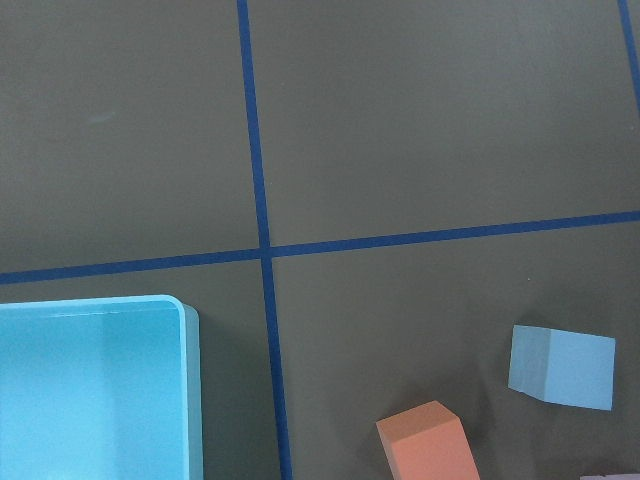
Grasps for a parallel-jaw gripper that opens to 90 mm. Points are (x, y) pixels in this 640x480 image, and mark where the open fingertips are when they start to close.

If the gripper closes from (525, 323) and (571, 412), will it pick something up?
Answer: Yes

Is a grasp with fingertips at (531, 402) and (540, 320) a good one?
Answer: Yes

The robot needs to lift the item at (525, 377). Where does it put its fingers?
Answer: [[544, 409], [559, 317]]

